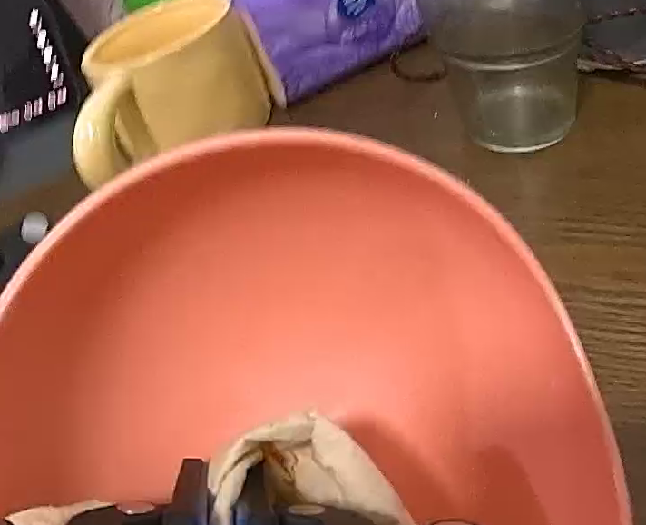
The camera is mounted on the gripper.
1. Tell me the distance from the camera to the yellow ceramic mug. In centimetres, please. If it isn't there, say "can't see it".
The depth is 36 centimetres.
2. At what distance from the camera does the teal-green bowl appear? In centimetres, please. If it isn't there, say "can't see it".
can't see it
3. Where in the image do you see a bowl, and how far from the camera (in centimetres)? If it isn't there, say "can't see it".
(289,329), 16 centimetres
